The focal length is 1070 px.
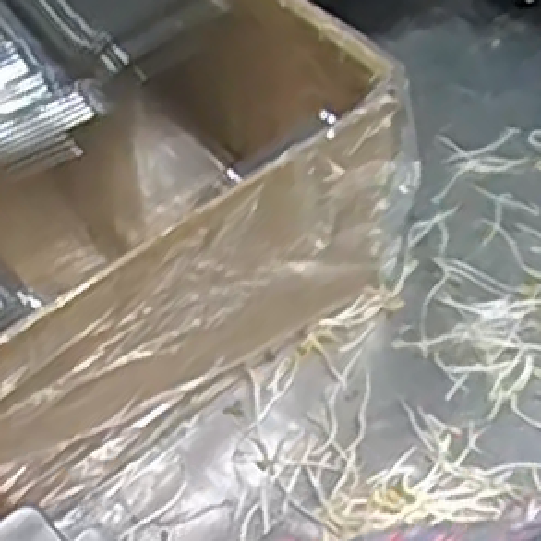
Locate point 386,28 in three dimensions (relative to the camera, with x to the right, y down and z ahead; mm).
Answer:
(114, -238, 1040)

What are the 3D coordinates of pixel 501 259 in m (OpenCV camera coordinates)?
(0.181, -0.009, 0.839)

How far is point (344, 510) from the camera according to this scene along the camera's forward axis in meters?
0.708

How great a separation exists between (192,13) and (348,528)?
37.3 centimetres

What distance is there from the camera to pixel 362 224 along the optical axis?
0.745 m

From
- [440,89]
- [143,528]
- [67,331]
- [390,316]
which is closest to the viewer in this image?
[67,331]

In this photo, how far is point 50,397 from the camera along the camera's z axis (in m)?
0.609

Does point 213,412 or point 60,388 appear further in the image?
point 213,412

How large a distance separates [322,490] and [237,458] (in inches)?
2.45

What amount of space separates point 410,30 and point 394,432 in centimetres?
45.2

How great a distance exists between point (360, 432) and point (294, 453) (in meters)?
0.048

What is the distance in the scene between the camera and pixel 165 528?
0.704 m

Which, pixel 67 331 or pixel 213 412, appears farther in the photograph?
pixel 213 412

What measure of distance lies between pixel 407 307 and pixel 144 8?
299 millimetres

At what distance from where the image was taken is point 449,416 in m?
0.746

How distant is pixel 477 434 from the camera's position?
2.422ft

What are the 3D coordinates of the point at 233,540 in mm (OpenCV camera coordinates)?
(-24, 173, 693)

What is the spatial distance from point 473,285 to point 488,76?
0.235 metres

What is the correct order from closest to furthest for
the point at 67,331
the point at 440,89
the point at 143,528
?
the point at 67,331 → the point at 143,528 → the point at 440,89

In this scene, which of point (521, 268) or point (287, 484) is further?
point (521, 268)

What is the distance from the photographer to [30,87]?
690 millimetres

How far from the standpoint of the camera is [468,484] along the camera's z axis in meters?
0.716

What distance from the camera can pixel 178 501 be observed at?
71.2cm
